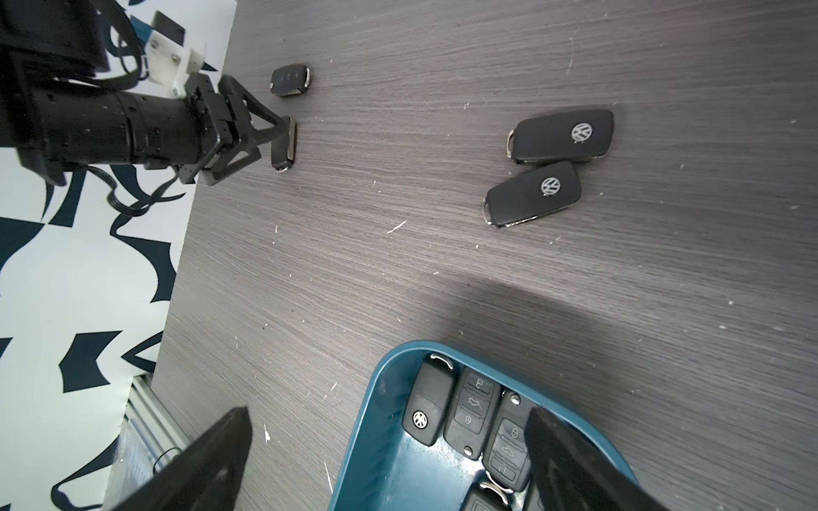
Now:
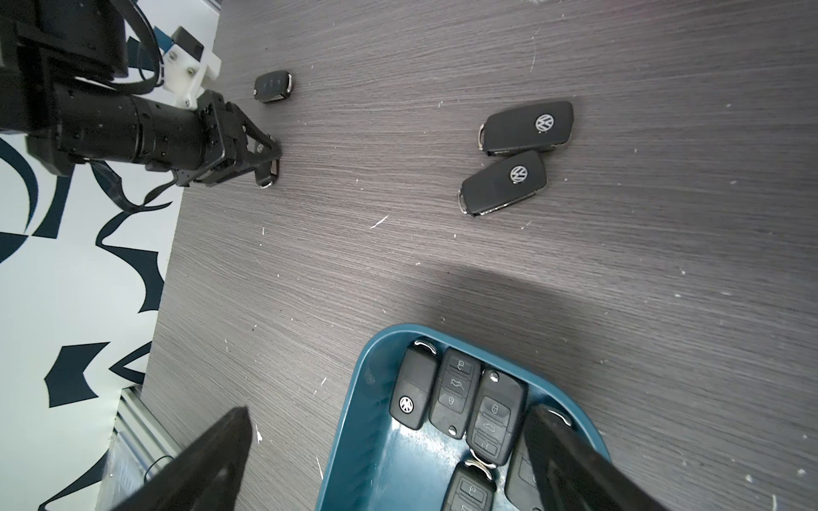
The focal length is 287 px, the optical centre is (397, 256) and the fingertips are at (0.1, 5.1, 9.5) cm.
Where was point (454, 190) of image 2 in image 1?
[478, 198]
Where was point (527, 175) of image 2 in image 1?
[560, 187]
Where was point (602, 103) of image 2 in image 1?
[647, 113]
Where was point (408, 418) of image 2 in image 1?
[421, 433]
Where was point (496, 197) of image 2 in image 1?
[524, 209]
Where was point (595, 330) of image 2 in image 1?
[627, 357]
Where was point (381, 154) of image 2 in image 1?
[401, 156]
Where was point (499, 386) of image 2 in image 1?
[520, 409]
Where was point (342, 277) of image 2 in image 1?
[356, 281]
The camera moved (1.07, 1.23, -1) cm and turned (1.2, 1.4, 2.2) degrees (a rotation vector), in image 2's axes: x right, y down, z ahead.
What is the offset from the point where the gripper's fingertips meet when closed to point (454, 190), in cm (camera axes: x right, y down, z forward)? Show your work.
Same point in image 1: (478, 198)
Lens distortion: small
With the camera's turn undone = (478, 198) rotated by (-1.2, -1.4, -2.2) degrees = (468, 202)
Parallax in x = 468 - 454 = 14 px
Pixels from centre = 468 - 397 = 71 px
Depth = (focal length * move right - pixels from centre * move ahead) / parallax = (287 * 1.07 - 71 * (-1)) / 14 = (307.09 - (-71)) / 14 = 378.09 / 14 = 27.0 cm
Right of the camera ≈ 5.4 cm
Down from the camera ≈ -5.9 cm
From the fingertips = (right, down, depth) - fingertips = (5.4, -5.9, 27.0) - (0.1, 5.1, 9.5) = (5.3, -11.0, 17.5) cm
Between the fingers? no
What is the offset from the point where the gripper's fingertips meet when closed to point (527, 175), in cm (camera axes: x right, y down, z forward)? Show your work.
Same point in image 1: (560, 187)
Lens distortion: small
With the camera's turn undone = (560, 187) rotated by (-1.2, -1.4, -2.2) degrees = (547, 188)
Parallax in x = 547 - 527 = 20 px
Pixels from centre = 547 - 397 = 150 px
Depth = (focal length * move right - pixels from centre * move ahead) / parallax = (287 * 1.07 - 150 * (-1)) / 20 = (307.09 - (-150)) / 20 = 457.09 / 20 = 22.9 cm
Right of the camera ≈ 10.5 cm
Down from the camera ≈ -6.1 cm
From the fingertips = (right, down, depth) - fingertips = (10.5, -6.1, 22.9) - (0.1, 5.1, 9.5) = (10.4, -11.2, 13.4) cm
Between the fingers? no
